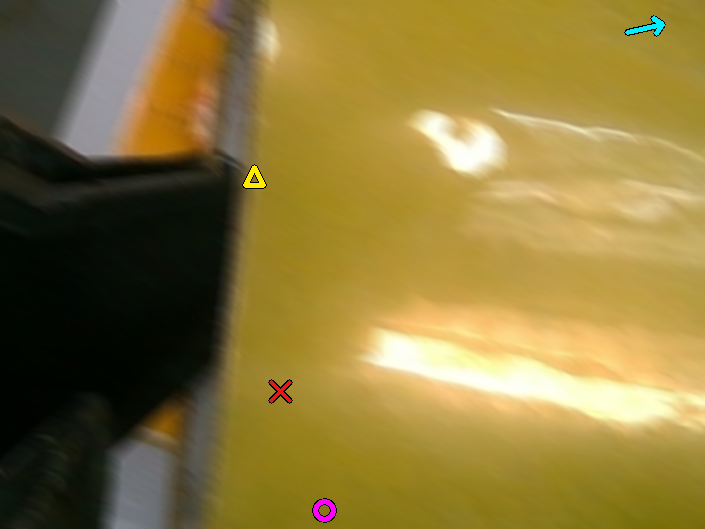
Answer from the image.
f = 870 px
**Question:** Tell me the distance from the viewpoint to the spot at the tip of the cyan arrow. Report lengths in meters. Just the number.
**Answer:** 0.076

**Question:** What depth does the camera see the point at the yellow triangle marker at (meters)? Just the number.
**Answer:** 0.065

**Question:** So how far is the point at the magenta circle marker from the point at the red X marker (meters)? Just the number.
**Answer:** 0.010

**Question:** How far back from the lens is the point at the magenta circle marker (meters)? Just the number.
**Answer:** 0.066

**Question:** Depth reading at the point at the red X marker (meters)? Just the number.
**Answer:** 0.064

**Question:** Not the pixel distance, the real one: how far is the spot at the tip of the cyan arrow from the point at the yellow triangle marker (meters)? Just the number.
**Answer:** 0.039

